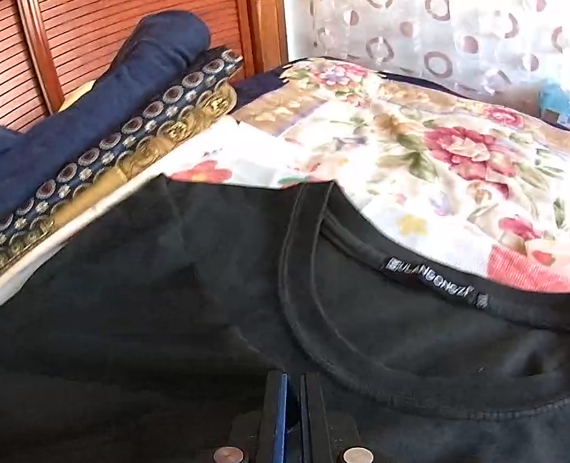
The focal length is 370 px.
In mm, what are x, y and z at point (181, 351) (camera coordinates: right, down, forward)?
(-44, 49, 146)

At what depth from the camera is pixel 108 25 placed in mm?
732

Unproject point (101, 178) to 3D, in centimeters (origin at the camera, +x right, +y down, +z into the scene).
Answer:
(-11.4, -3.7, 21.4)

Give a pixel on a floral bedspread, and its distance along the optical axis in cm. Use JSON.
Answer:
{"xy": [479, 162], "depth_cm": 75.3}

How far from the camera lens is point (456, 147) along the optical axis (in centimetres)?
80.6

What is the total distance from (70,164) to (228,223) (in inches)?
4.32

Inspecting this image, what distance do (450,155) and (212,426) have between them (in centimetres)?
80.4

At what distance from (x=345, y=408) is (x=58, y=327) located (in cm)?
14.3

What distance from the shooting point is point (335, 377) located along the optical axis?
13.4 centimetres

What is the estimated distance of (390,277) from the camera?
0.173 m

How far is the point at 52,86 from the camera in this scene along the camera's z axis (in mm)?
681

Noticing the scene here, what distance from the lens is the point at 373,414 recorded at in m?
0.120

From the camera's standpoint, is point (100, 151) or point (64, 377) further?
point (100, 151)

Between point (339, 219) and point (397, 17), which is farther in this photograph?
point (397, 17)

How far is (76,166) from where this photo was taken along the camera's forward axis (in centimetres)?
20.5

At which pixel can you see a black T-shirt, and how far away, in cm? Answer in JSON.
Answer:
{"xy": [479, 363], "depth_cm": 13.1}

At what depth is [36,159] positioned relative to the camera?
0.193 metres

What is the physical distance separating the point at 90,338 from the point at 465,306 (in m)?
0.176

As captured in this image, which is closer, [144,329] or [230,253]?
[144,329]
